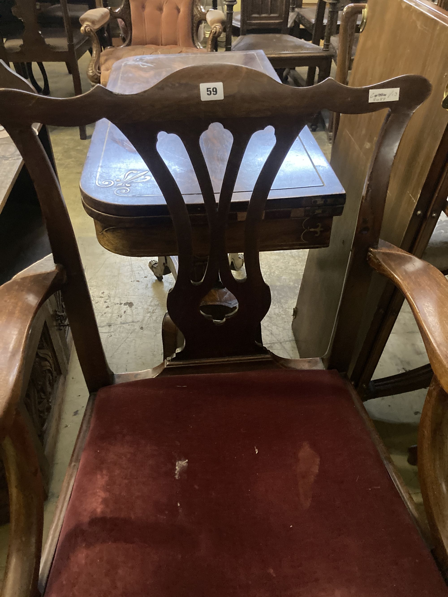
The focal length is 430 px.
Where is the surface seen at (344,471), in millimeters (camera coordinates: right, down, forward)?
(196, 281, 692)

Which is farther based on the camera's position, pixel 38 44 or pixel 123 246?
pixel 38 44

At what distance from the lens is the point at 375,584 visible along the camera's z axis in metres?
0.58

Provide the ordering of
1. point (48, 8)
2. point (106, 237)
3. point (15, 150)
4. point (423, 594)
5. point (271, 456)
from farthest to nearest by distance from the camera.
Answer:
1. point (48, 8)
2. point (15, 150)
3. point (106, 237)
4. point (271, 456)
5. point (423, 594)

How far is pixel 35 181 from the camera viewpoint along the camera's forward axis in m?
0.63

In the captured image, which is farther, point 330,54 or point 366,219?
point 330,54

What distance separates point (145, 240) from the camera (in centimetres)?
90

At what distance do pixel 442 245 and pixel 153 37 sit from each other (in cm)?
227

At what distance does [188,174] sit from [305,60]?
84.7 inches

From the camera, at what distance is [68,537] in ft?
2.00

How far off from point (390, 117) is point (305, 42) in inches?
103

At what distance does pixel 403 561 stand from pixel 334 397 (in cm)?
27

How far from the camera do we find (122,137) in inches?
42.8

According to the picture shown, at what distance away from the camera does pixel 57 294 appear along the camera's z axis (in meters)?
1.41

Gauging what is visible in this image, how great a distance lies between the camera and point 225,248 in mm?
755

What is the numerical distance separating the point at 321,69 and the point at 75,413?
2.54m

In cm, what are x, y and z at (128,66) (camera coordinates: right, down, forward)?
(-32, -79, 145)

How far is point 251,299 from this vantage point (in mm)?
831

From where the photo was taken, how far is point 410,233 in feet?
2.95

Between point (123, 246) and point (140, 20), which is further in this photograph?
point (140, 20)

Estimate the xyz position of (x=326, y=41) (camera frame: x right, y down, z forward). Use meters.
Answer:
(0.64, -1.62, 2.69)

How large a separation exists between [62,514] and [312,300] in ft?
3.35

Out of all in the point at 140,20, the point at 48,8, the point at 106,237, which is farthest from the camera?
the point at 48,8
